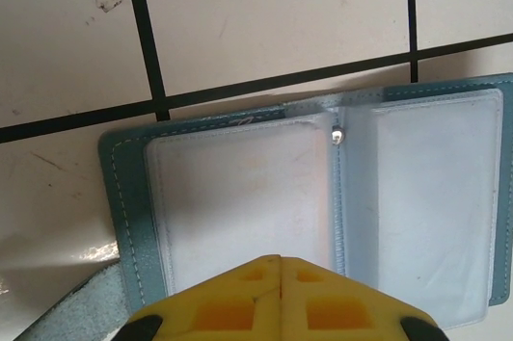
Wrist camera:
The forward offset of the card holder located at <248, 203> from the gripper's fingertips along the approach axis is 0.03 m.
